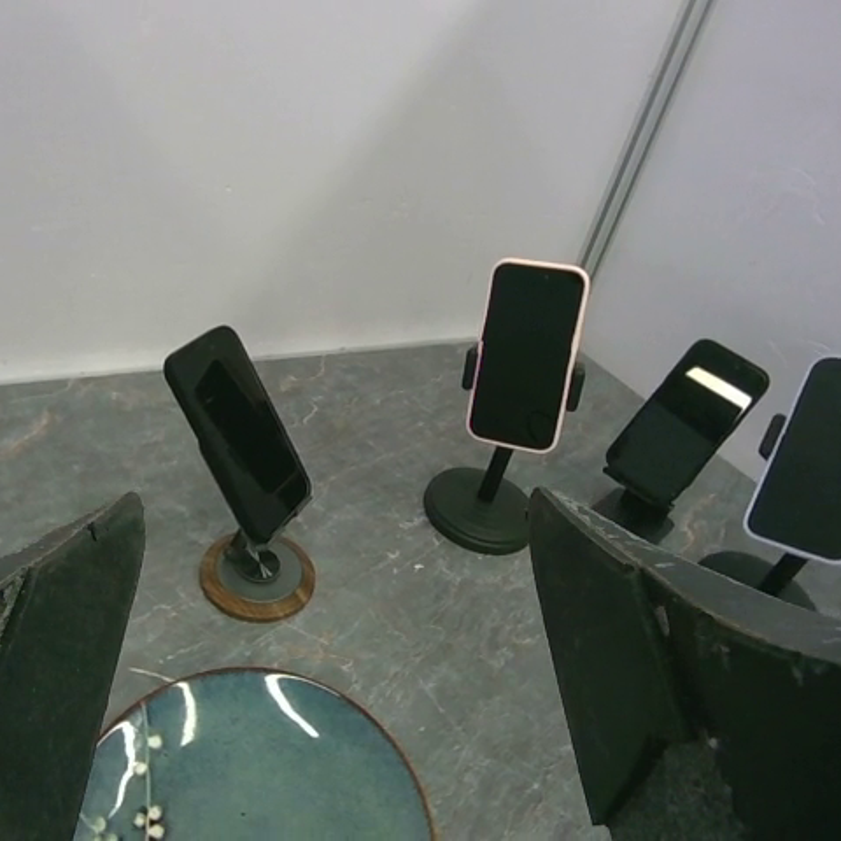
real length of the black phone at (221, 395)? (in centimeters) Return JSON.
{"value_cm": 14.9}

From where the camera stands, is the glossy teal plate at (256, 754) or the stand at (256, 582) closer? Return JSON.
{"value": "glossy teal plate"}

distance from camera to the black phone at (221, 395)? (in centimeters) Return JSON.
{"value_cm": 48.3}

